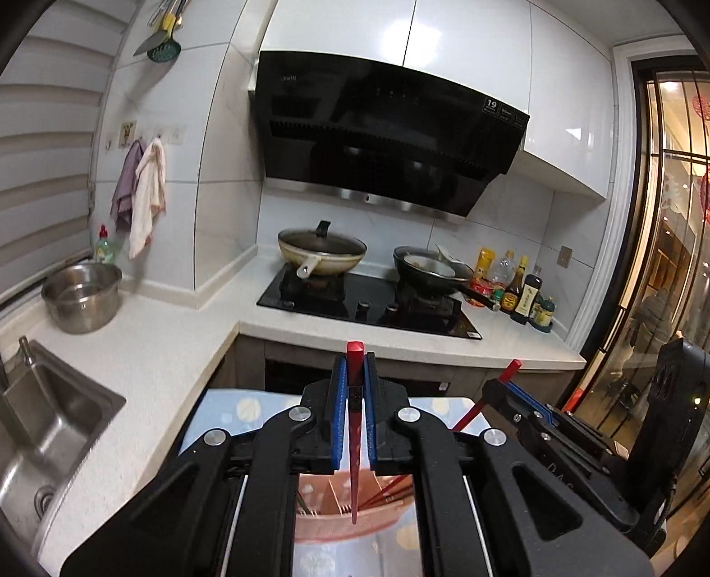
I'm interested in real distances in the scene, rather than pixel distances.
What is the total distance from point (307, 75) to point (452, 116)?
46.9 centimetres

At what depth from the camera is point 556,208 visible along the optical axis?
3.752 ft

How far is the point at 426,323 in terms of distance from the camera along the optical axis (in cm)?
91.7

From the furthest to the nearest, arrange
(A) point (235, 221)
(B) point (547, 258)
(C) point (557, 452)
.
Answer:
(B) point (547, 258), (A) point (235, 221), (C) point (557, 452)

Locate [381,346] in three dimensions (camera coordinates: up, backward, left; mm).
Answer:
(-161, -757, -74)

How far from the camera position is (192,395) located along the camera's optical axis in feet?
1.487

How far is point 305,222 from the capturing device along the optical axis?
1.220 m

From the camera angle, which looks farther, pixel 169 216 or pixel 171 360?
pixel 169 216

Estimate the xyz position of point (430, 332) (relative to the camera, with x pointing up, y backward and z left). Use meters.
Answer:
(-0.143, -0.873, -0.245)

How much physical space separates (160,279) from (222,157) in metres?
0.405

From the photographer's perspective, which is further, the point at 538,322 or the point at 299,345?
the point at 538,322

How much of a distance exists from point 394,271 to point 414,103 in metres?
0.766

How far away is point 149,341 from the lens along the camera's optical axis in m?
0.527

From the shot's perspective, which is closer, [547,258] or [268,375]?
[268,375]

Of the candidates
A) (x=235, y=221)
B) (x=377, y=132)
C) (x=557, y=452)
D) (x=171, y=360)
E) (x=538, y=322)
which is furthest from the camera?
(x=538, y=322)

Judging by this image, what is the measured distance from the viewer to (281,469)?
0.054m

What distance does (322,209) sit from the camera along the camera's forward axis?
47.21 inches

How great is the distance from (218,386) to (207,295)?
0.293 metres

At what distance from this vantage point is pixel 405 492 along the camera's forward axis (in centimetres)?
26.8

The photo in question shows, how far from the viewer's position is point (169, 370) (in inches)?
18.67

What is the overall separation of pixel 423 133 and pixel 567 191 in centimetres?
89.5

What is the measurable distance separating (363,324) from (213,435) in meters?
0.792

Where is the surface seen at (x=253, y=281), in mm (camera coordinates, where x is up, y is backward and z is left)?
(27, -977, 376)
